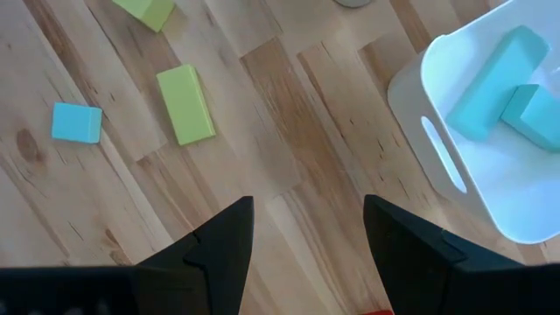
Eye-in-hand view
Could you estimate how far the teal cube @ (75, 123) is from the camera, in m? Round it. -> Around 0.23 m
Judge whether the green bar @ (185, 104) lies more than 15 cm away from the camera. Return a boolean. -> True
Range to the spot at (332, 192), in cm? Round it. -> Around 25 cm
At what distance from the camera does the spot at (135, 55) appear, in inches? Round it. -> Around 9 in
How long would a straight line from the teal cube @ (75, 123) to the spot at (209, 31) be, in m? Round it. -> Around 0.13 m
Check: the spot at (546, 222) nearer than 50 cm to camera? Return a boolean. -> True
